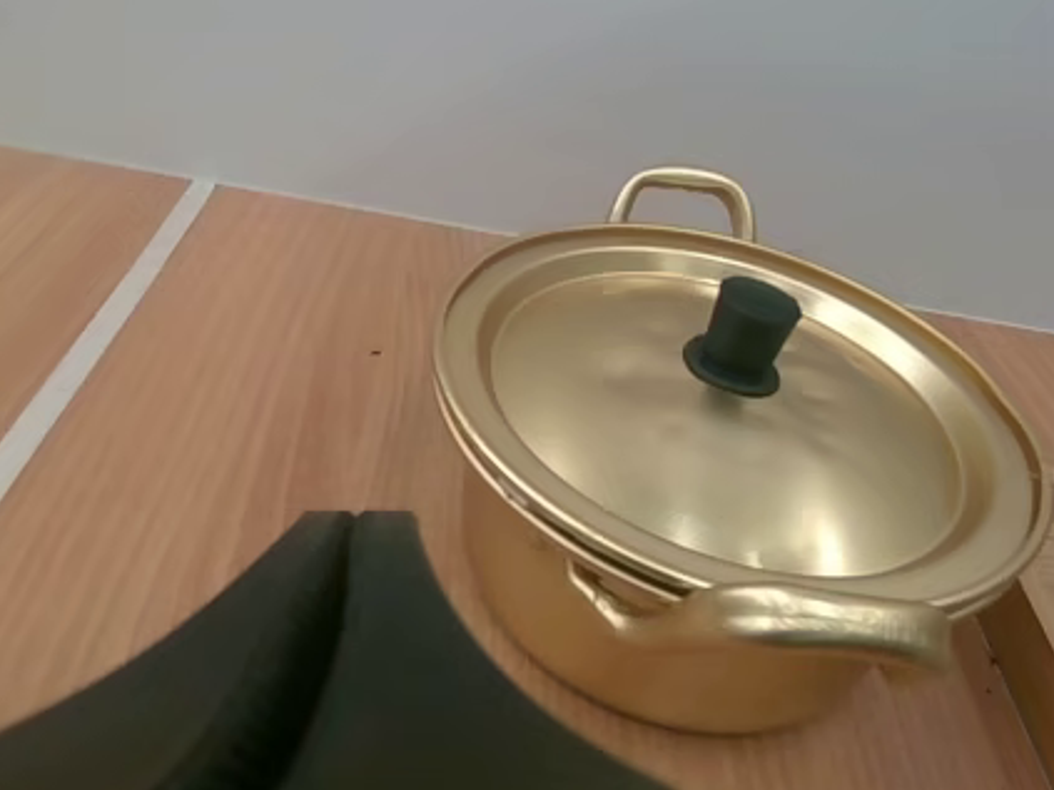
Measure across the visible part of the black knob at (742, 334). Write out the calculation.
True span ≈ 3.1 cm
Edges: (725, 387), (760, 280)
Span in pixels = √((760 - 725)² + (387 - 280)²) = 113 px
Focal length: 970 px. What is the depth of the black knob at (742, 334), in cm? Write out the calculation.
Depth = focal length · true span / span in pixels = 970 · 3.1 / 113 = 26.6 cm
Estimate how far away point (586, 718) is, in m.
0.256
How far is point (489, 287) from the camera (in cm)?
29.7
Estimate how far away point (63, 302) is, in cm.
38.2
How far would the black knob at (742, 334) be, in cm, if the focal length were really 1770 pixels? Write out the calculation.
Depth = focal length · true span / span in pixels = 1770 · 3.1 / 113 = 48.6 cm
